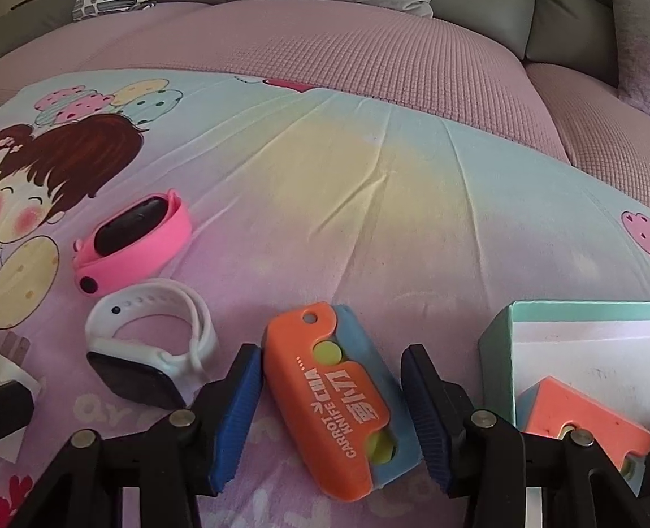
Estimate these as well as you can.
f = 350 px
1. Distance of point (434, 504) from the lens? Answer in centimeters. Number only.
9.8
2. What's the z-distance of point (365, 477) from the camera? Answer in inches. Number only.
3.5
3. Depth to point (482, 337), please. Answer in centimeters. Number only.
13.1
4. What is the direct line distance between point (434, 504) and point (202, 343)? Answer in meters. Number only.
0.100
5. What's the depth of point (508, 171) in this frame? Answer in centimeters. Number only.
21.5
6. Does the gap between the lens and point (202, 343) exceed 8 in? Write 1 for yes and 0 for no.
0
